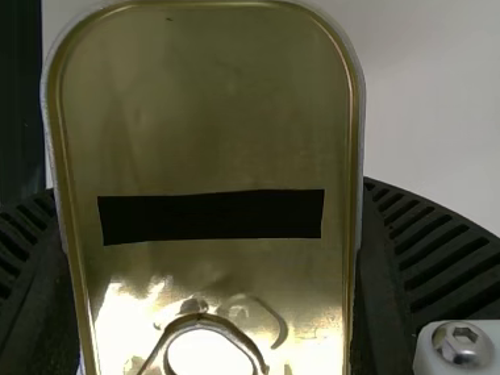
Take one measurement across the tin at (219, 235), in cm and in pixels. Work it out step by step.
Physical size ≈ 5.3 cm
Opposite edges: (62, 235), (359, 235)
Size in the image = 359 - 62 = 297 px
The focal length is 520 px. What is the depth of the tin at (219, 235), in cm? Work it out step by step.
Depth = focal length · physical size / size in the image = 520 · 5.3 / 297 = 9.3 cm
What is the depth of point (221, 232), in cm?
9.3
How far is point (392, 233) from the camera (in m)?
0.096
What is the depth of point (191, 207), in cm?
9.2
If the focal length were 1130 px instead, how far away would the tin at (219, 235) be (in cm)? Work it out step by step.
Depth = focal length · physical size / size in the image = 1130 · 5.3 / 297 = 20.2 cm
